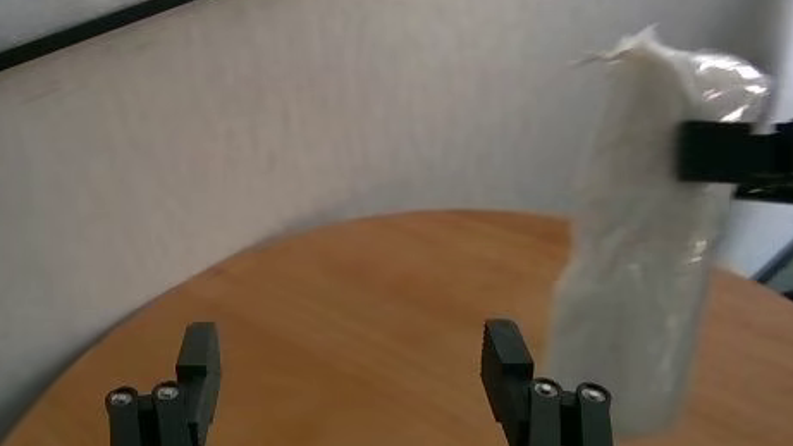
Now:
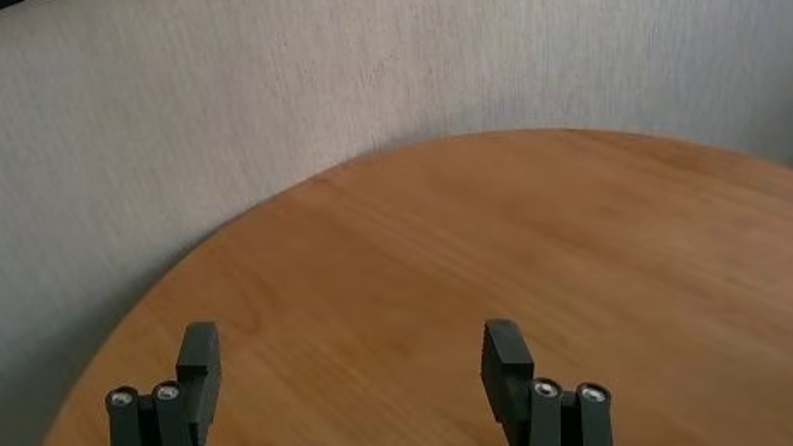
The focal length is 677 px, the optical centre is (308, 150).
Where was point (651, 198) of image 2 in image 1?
[526, 272]
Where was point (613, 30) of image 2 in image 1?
[487, 113]
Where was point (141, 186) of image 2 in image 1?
[31, 288]
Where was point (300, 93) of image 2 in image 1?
[193, 186]
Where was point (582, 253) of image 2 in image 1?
[467, 330]
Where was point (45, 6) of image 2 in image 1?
out of view
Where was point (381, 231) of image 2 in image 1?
[277, 320]
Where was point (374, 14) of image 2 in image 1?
[262, 108]
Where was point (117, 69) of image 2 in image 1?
[4, 171]
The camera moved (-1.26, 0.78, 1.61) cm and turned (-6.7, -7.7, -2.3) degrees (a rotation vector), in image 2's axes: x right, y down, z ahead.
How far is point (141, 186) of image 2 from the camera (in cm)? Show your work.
Match in image 1: (31, 288)
Lens distortion: small
With the camera's turn undone = (31, 288) rotated by (6.7, 7.7, 2.3) degrees = (132, 194)
Parallax in x = 132 - 141 = -9 px, too small to triangulate
Depth ≈ 52.9 cm
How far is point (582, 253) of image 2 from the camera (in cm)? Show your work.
Match in image 1: (467, 330)
Lens distortion: small
With the camera's turn undone = (467, 330) rotated by (6.7, 7.7, 2.3) degrees = (555, 261)
Parallax in x = 555 - 582 = -27 px
Pixels from centre = 555 - 308 = 247 px
Depth = (focal length · move right - pixels from centre · move ahead) / parallax = (677 · (-1.26) - 247 · 1.61) / (-27) = (-853.02 - 397.67) / (-27) = -1250.69 / (-27) = 46.3 cm
